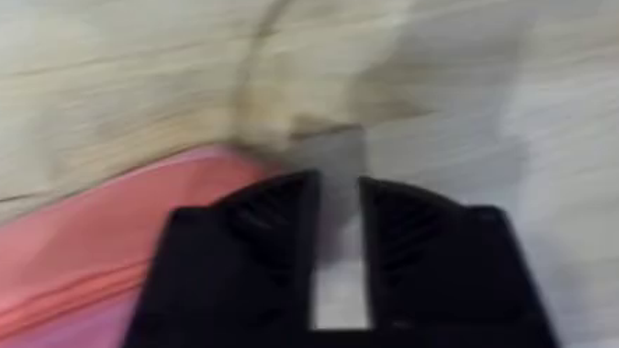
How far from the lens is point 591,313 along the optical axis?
0.27m

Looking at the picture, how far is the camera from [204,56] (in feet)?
0.87

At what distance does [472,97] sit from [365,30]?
0.06 m

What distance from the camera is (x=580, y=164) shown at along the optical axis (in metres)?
0.25

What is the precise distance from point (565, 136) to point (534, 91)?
0.091ft

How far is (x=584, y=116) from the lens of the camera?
9.74 inches

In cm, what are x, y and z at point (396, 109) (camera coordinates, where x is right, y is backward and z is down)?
(4.4, -25.8, -3.3)

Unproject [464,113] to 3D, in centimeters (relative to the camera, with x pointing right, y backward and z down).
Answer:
(7.9, -25.5, -3.0)

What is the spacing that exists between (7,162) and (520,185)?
278mm

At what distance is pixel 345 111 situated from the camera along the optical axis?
26.1 cm

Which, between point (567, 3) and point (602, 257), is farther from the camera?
point (602, 257)

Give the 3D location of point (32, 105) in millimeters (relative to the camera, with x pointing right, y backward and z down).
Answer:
(-150, -282, -37)

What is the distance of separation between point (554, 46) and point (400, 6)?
0.08 metres

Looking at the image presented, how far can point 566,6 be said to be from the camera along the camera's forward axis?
237 mm

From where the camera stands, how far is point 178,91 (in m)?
0.27

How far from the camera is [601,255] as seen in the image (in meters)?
0.26

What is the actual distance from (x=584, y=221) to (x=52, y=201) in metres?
0.29

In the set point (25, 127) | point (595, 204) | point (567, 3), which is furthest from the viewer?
point (25, 127)

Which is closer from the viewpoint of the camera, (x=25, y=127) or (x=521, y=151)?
(x=521, y=151)

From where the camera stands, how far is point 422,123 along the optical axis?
25.8cm

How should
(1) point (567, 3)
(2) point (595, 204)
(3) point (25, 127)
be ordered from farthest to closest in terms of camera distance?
(3) point (25, 127), (2) point (595, 204), (1) point (567, 3)

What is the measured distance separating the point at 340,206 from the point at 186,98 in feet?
0.33

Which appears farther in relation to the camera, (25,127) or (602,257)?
(25,127)
